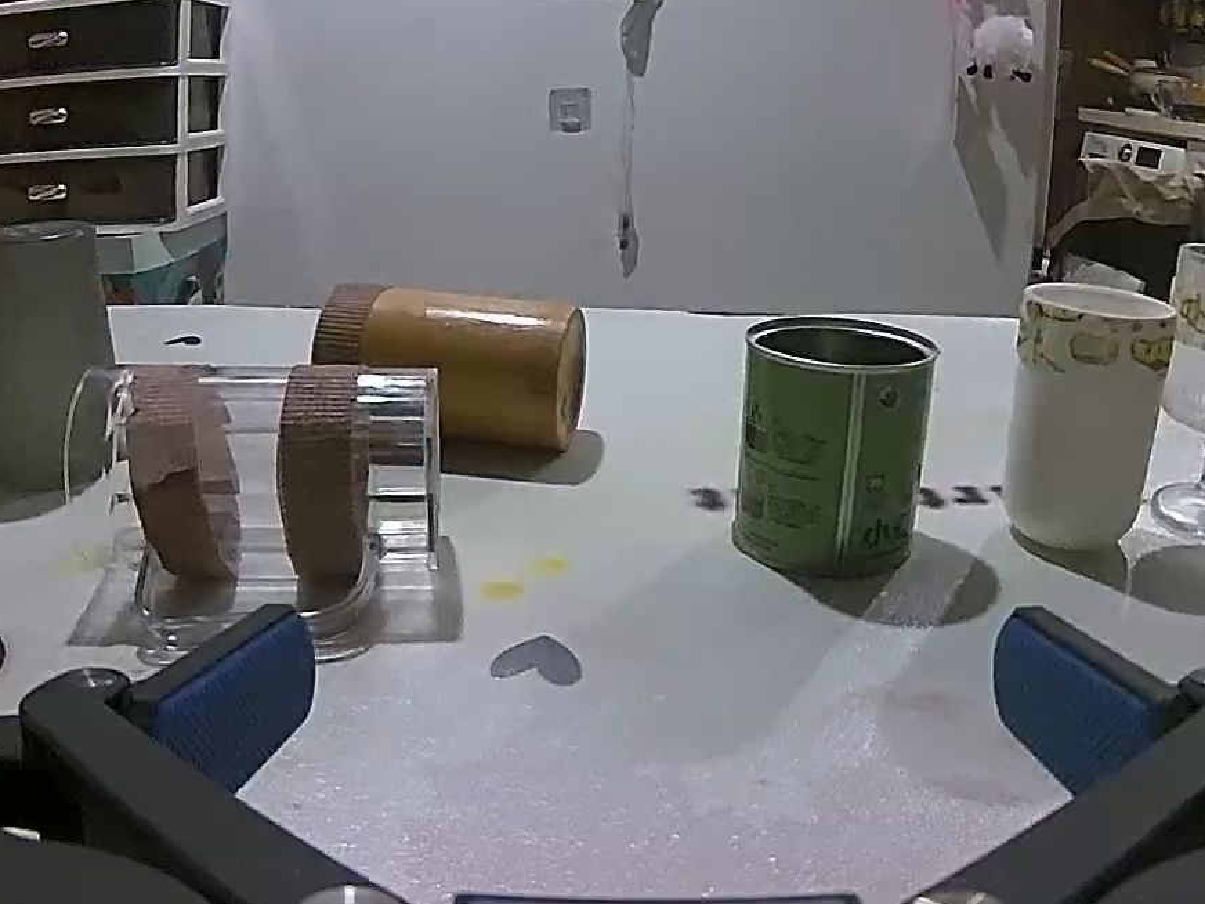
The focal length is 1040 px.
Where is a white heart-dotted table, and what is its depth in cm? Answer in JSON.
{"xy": [727, 722], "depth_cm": 29.0}
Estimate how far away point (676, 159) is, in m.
1.345
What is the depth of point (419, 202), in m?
1.335
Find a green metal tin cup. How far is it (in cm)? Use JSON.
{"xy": [840, 448], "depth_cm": 36.3}
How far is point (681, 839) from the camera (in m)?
0.239
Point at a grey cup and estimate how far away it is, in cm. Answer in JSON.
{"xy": [39, 372], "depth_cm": 40.5}
